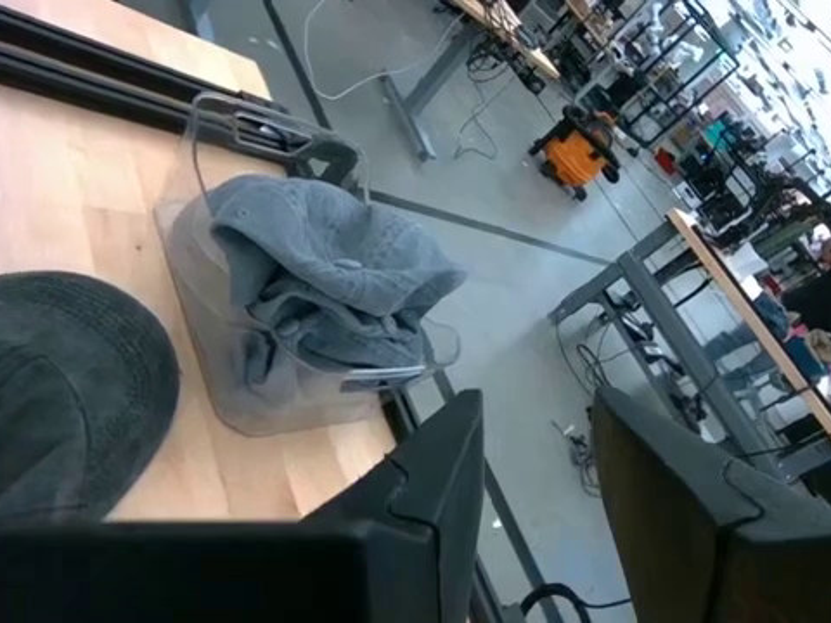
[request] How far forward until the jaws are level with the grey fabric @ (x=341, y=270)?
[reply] Approx. 8.9 inches
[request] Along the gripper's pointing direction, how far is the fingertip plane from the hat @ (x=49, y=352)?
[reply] Approx. 6.6 inches
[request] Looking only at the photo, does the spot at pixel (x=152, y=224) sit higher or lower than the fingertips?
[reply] Higher
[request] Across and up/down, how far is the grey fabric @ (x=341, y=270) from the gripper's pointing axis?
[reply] Left by 3.7 inches, down by 1.5 inches
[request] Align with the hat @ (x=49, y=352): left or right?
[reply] Left
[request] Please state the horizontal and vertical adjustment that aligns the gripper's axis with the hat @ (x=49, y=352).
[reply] Left by 9.4 inches, down by 2.6 inches
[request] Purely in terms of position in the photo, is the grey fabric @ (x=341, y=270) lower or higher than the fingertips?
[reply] Higher
